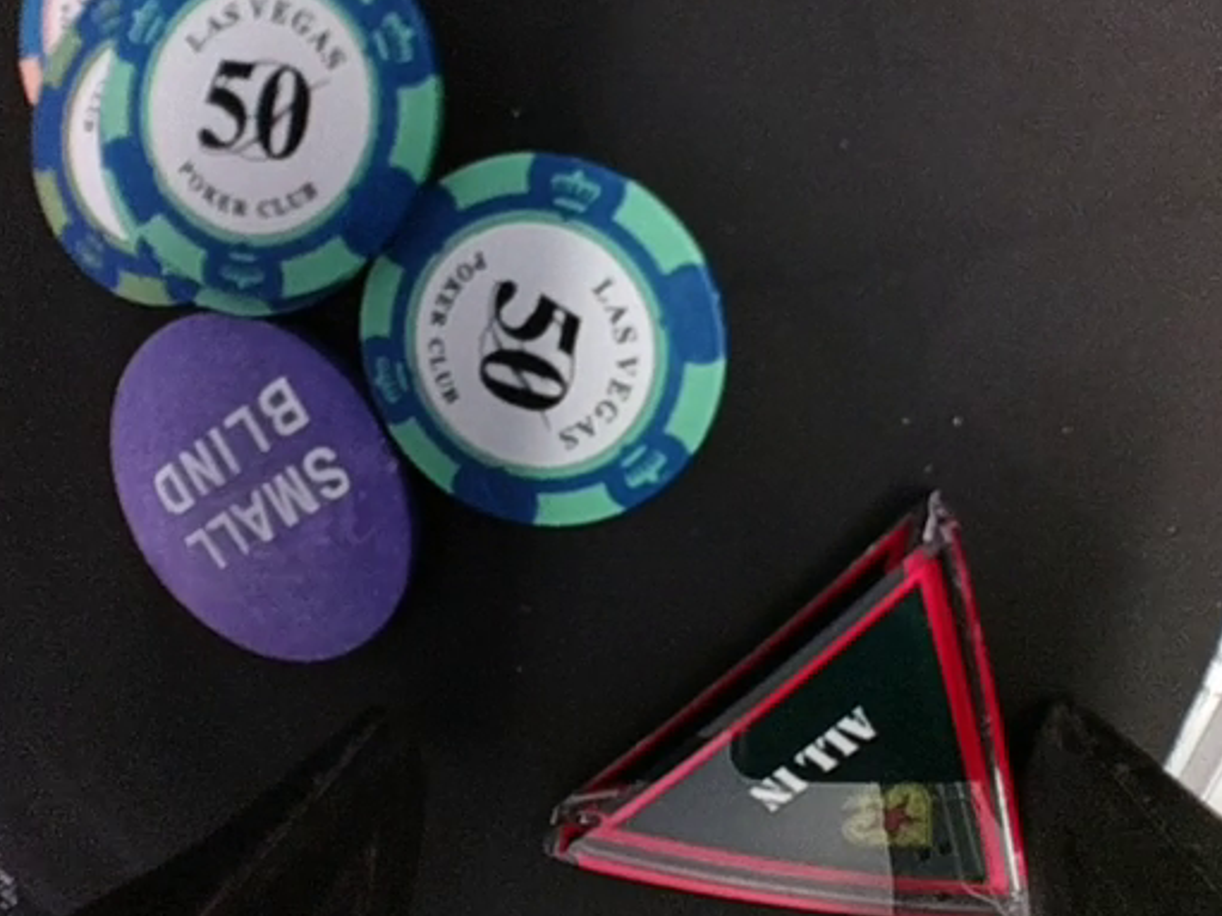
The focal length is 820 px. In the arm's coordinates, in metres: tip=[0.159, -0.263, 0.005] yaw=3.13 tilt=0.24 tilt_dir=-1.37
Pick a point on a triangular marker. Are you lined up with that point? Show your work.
Triangular marker: at (835, 778)
Going straight down, the gripper lands at: (726, 760)
Offset right in the image ~ 0.014 m
Offset up in the image ~ -0.001 m
Image right, in the arm's axes = (cos(yaw), sin(yaw)) = (cos(3.13), sin(3.13)) = (-1.000, 0.012)
Image up, in the arm's axes = (-sin(yaw), cos(yaw)) = (-0.012, -1.000)
Move = offset right * image right + offset up * image up = 0.014 * (-1.000, 0.012) + (-0.001) * (-0.012, -1.000) = (-0.014, 0.001) m
New position = tip + move = (0.159, -0.263) + (-0.014, 0.001) = (0.145, -0.262) m
Distance to move = sqrt((-0.014)**2 + 0.001**2) = 0.014 m
Lined up (within 0.02 m)? 0.014 < 0.02, so yes
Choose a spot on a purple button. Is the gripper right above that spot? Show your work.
Purple button: at (261, 491)
Going straight down, the gripper lands at: (726, 760)
Offset right in the image ~ -0.055 m
Offset up in the image ~ 0.034 m
Image right, in the arm's axes = (cos(yaw), sin(yaw)) = (cos(3.13), sin(3.13)) = (-1.000, 0.012)
Image up, in the arm's axes = (-sin(yaw), cos(yaw)) = (-0.012, -1.000)
Move = offset right * image right + offset up * image up = -0.055 * (-1.000, 0.012) + 0.034 * (-0.012, -1.000) = (0.055, -0.035) m
New position = tip + move = (0.159, -0.263) + (0.055, -0.035) = (0.214, -0.298) m
Distance to move = sqrt(0.055**2 + (-0.035)**2) = 0.065 m
Lined up (within 0.02 m)? 0.065 >= 0.02, so no
